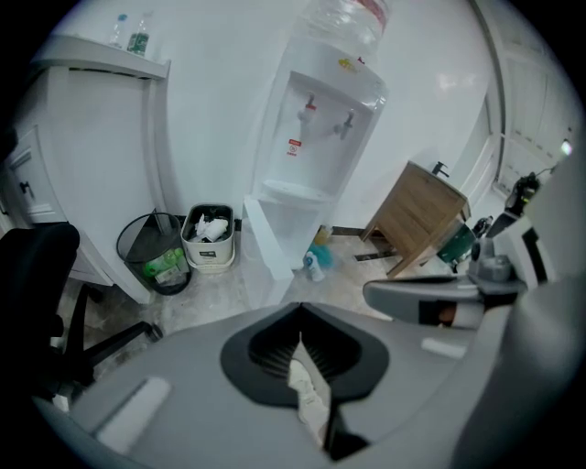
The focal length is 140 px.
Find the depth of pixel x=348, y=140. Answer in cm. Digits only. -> 34.0
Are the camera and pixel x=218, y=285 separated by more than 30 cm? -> yes
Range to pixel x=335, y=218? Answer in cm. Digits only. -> 95.3
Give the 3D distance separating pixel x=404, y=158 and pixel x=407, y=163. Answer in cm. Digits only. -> 5.5
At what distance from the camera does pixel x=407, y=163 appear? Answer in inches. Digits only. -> 28.2
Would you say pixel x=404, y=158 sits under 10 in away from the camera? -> no
